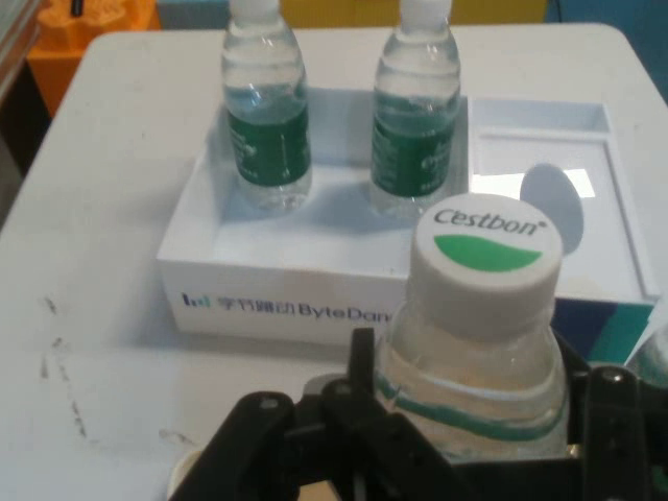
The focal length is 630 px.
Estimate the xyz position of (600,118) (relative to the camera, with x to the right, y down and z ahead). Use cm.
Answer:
(20.6, -10.2, 49.5)

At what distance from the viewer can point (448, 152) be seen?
0.47m

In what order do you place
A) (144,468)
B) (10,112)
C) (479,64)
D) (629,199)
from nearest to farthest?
(144,468) < (629,199) < (479,64) < (10,112)

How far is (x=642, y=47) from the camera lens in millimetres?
1023

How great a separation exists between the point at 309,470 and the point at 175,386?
300mm

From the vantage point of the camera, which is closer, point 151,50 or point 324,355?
point 324,355

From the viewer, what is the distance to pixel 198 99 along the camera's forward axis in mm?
628

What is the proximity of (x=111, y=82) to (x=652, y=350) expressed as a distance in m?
0.56

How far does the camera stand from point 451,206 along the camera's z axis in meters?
0.15

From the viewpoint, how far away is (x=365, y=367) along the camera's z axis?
0.15 metres

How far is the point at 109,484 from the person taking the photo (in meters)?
0.37

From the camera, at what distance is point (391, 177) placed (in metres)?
0.47

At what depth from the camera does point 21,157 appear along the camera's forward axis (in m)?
0.99

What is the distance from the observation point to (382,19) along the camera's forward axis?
3.209 feet

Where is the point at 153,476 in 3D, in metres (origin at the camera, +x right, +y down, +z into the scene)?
(-0.106, 0.133, 0.372)

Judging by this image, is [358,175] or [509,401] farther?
[358,175]

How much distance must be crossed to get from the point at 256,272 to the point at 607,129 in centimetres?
28.9

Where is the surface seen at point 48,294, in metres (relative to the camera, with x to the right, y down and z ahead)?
(-0.209, 0.033, 0.466)

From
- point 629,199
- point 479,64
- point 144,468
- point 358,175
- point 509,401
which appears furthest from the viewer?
point 479,64

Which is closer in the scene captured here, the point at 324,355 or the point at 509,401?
the point at 509,401

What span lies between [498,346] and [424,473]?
50mm

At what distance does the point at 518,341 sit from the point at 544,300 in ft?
0.04

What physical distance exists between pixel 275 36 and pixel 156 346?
0.22 m
